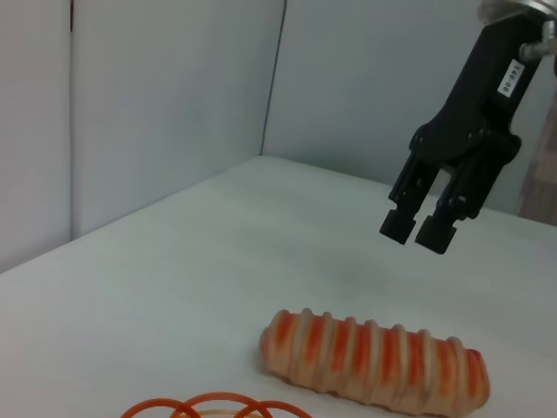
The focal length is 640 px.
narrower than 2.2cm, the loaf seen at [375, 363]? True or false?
False.
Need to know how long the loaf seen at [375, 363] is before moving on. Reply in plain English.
I'd say 14.3cm.
